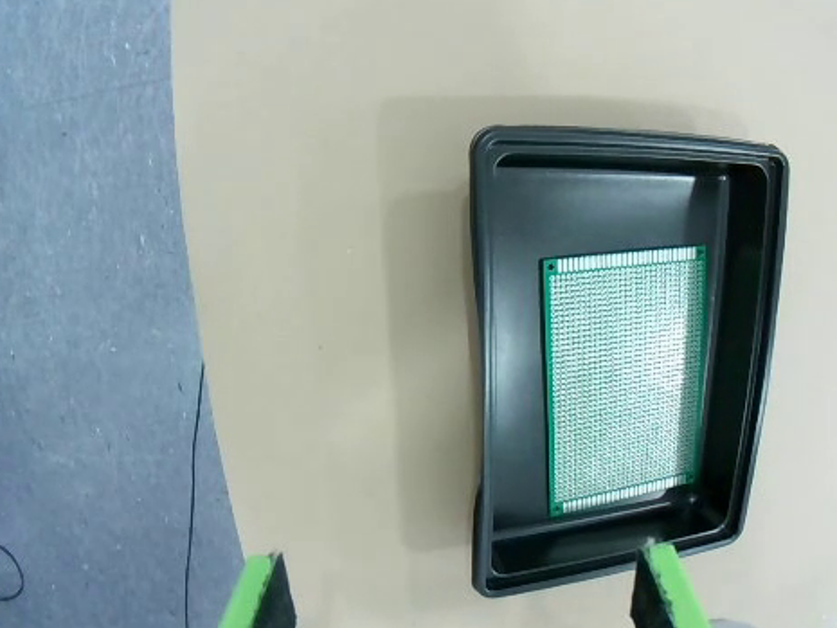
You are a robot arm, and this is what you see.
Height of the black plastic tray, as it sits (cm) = 3.4
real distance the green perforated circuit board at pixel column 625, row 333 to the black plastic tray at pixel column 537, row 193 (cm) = 7.5
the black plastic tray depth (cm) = 24.9
